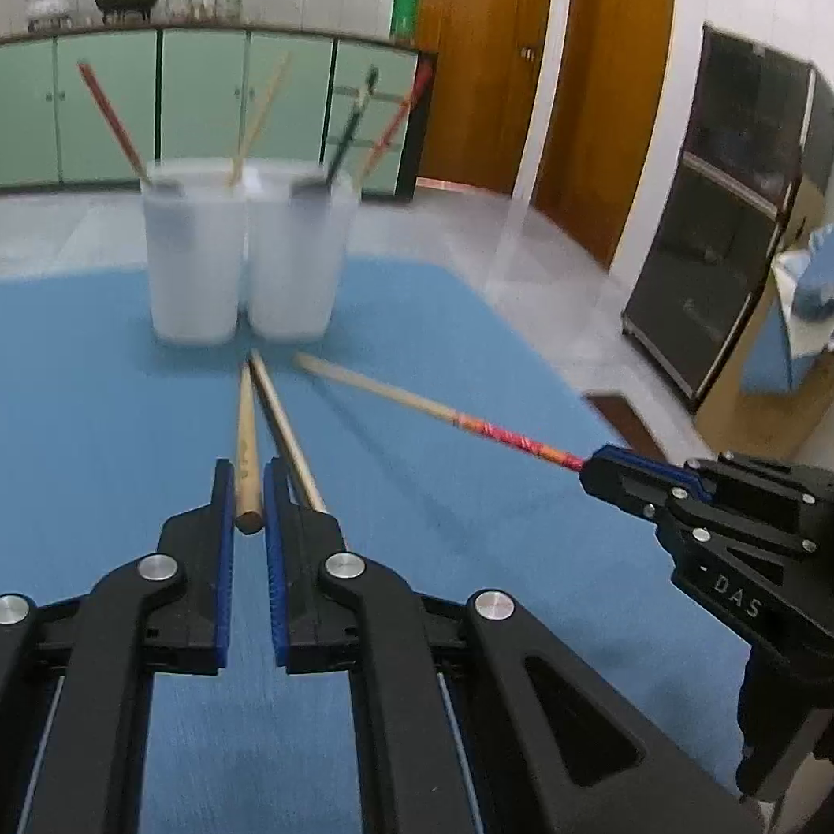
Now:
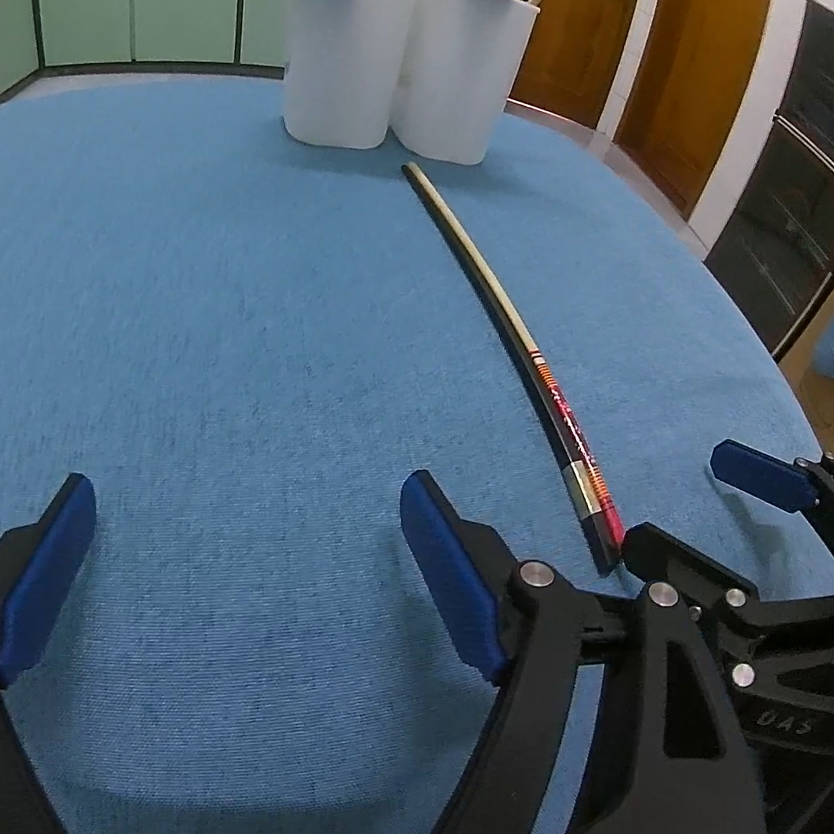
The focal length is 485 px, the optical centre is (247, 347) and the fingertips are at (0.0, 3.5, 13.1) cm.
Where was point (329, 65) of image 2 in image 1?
[179, 283]
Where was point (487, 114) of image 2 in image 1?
[324, 293]
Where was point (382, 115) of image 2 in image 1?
[230, 313]
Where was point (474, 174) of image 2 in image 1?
[317, 346]
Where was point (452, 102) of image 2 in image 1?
[289, 293]
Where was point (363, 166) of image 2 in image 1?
[214, 362]
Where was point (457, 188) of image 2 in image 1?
[294, 372]
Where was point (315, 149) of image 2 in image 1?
[176, 349]
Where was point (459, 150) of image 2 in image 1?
[304, 326]
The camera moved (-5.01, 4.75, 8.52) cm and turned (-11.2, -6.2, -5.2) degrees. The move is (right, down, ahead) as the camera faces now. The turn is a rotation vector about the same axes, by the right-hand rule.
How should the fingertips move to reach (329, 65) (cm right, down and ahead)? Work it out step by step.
Same point in image 1: (179, 283)
Lens distortion: too large to triangulate
Depth by eye ≈ 23.4 cm
Right of the camera ≈ 4.5 cm
Down from the camera ≈ -15.7 cm
Offset = (right, down, depth) - fingertips = (4.5, -15.7, 23.4) - (0.0, 3.5, 13.1) = (4.5, -19.2, 10.3) cm
Between the fingers? no
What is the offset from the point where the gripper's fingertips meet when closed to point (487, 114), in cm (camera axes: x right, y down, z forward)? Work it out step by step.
Same point in image 1: (324, 293)
Lens distortion: too large to triangulate
Depth by eye ≈ 25.2 cm
Right of the camera ≈ 15.1 cm
Down from the camera ≈ -14.6 cm
Offset = (right, down, depth) - fingertips = (15.1, -14.6, 25.2) - (0.0, 3.5, 13.1) = (15.1, -18.1, 12.1) cm
Between the fingers? no
